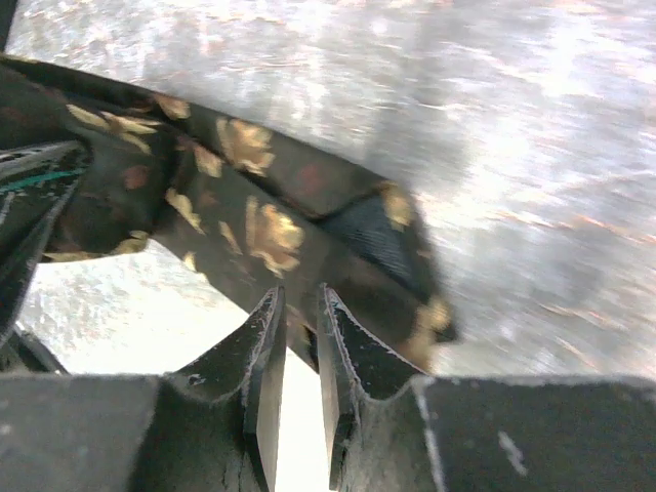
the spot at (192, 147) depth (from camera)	18.9 cm
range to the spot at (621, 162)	12.3 cm
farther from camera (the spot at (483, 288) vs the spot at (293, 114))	the spot at (293, 114)
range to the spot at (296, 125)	17.3 cm
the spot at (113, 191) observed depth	17.6 cm
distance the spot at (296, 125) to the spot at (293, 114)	0.5 cm
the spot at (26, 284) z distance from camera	14.9 cm
